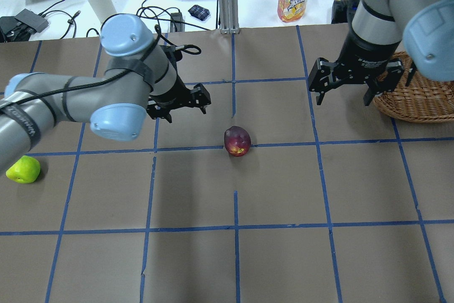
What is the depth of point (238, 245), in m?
0.77
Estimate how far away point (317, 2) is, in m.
1.22
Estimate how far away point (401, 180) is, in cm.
81.5
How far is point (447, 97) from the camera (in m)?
0.90
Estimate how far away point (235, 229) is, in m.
0.78
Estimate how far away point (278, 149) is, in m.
0.87
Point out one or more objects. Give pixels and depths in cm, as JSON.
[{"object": "yellow juice bottle", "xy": [288, 11], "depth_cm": 114.1}, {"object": "aluminium frame post", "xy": [229, 22], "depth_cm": 102.5}]
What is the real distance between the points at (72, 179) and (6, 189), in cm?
19.6
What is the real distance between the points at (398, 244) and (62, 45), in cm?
128.0
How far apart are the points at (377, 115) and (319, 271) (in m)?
0.50
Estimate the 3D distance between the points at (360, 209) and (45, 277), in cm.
84.4
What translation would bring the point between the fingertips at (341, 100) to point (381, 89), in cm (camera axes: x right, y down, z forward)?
5.4, -1.3, -4.7
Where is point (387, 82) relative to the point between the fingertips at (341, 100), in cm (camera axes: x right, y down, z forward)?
6.3, -2.4, -5.2
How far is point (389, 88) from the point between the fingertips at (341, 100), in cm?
8.6
